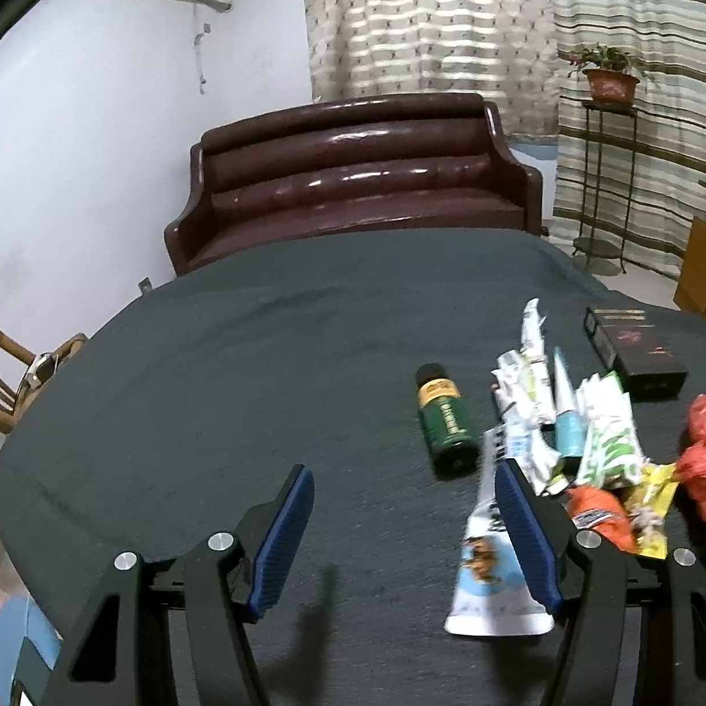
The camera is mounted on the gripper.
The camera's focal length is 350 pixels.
**Question:** Check whether the width of the green spray can is under 1 cm. (yes/no)
**Answer:** no

**Question:** The flattened white tube or the green spray can, farther from camera?
**Answer:** green spray can

